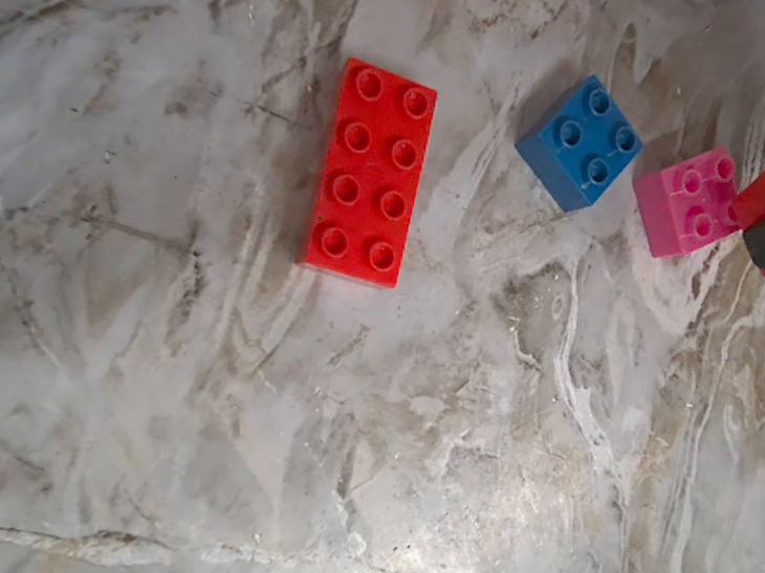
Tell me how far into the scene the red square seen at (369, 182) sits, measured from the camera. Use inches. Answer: Roughly 9.1 inches from the viewpoint.
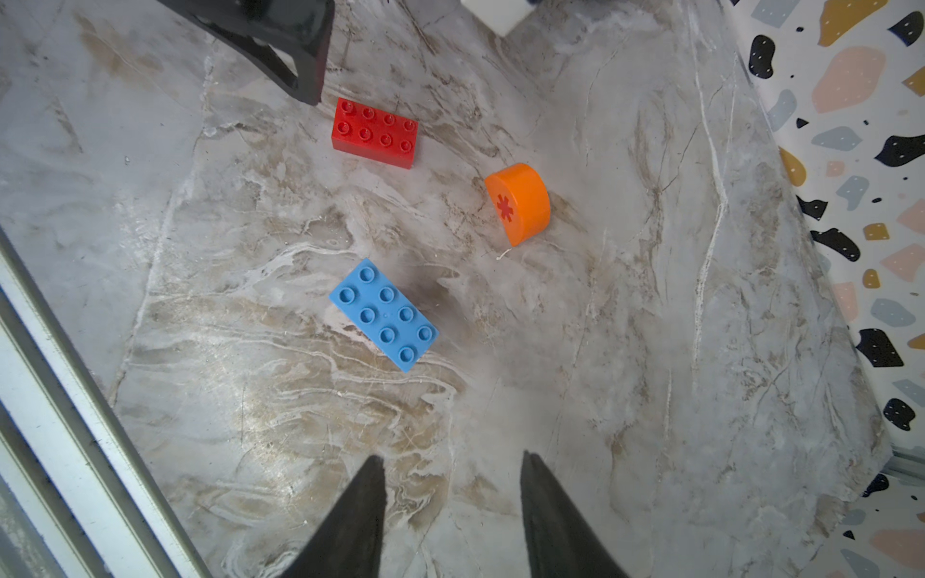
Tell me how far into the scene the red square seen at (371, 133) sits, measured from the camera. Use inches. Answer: Roughly 10.0 inches from the viewpoint.
